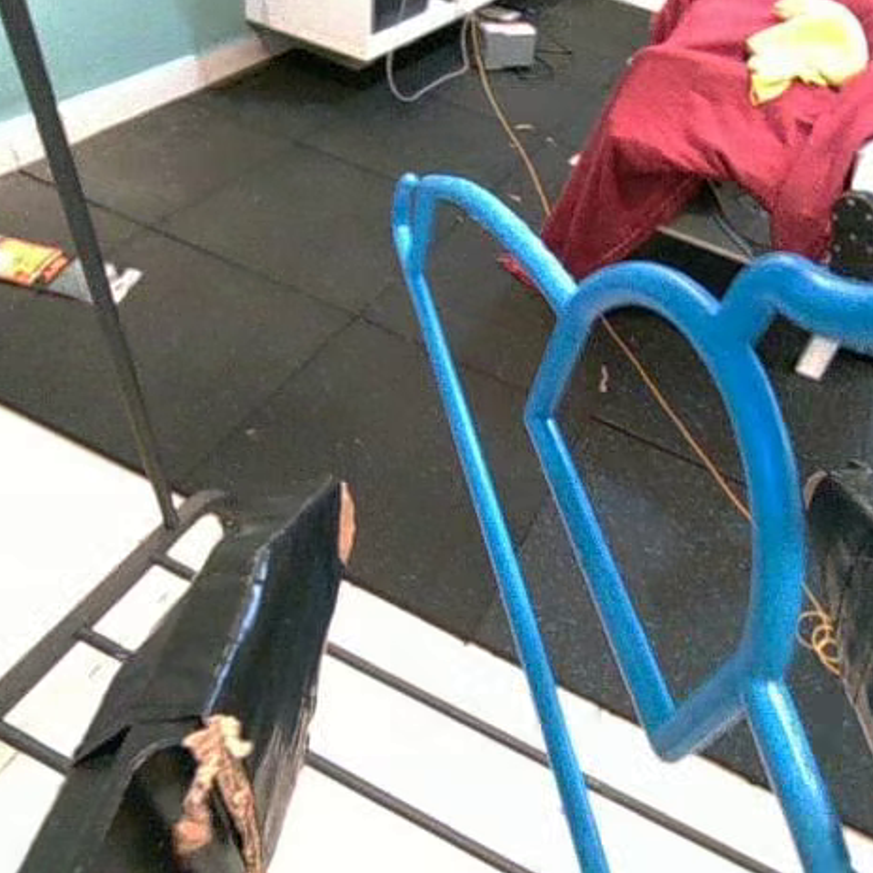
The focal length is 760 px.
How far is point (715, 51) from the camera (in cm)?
115.3
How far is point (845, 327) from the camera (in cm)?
7.6
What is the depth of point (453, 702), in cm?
89.5
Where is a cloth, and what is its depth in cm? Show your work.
Pixel: (819, 44)
Endpoints: (750, 54), (860, 28)
Size in the image = √((860 − 750)² + (54 − 28)²) = 113 px
Physical size ≈ 17.0 cm
Depth = focal length × physical size / size in the image = 760 × 17.0 / 113 = 114.3 cm
